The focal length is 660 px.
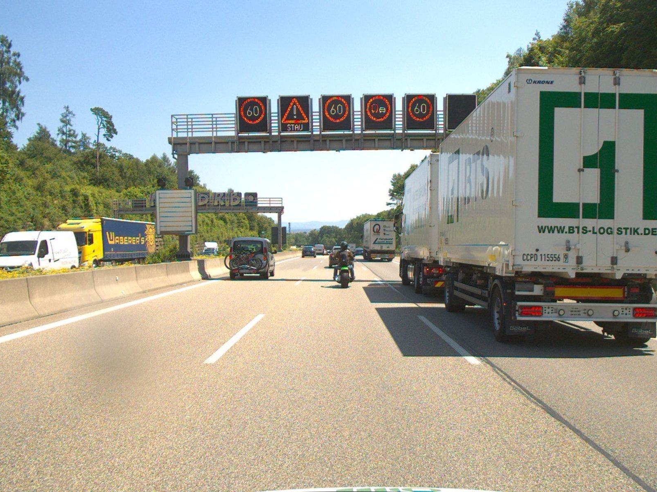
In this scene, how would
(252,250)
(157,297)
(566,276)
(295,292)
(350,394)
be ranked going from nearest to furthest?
(350,394), (566,276), (157,297), (295,292), (252,250)

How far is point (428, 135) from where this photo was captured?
99.5 ft

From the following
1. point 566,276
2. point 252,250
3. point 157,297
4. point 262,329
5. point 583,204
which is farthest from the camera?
point 252,250

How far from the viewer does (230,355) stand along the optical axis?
9.44 m

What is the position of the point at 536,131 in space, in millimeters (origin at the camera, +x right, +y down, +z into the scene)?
(2859, -1506, 9007)

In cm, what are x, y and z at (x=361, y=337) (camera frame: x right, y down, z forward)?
(55, 146, 1107)

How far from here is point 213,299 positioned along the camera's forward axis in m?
19.1

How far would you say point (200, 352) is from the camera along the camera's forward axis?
9.44 meters

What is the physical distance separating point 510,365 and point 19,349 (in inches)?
274

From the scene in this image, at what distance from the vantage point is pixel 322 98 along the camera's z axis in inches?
1190

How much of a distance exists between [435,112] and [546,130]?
21.4 meters

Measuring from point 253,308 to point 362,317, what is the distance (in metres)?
3.25

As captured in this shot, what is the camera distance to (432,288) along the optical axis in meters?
19.6

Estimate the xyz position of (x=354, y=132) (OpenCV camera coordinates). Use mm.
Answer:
(1198, -4987, 30458)

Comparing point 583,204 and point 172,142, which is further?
point 172,142

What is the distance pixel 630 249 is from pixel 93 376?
23.4 ft

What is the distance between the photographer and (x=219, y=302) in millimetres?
18011

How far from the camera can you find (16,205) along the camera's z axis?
63.0m

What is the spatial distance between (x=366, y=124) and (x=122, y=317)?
1798 centimetres

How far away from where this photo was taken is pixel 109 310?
1574 cm

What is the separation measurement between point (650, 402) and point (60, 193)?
75.5 metres

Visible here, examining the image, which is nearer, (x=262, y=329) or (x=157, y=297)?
(x=262, y=329)

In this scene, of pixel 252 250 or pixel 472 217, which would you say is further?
pixel 252 250
